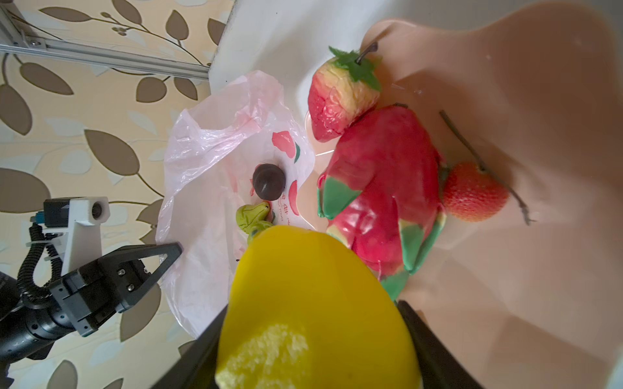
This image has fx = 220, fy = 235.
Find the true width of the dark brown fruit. around 6.0 centimetres
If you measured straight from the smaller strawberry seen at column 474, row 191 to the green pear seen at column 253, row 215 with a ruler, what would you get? around 38.4 centimetres
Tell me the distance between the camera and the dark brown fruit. around 38.3 centimetres
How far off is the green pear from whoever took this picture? around 44.6 centimetres
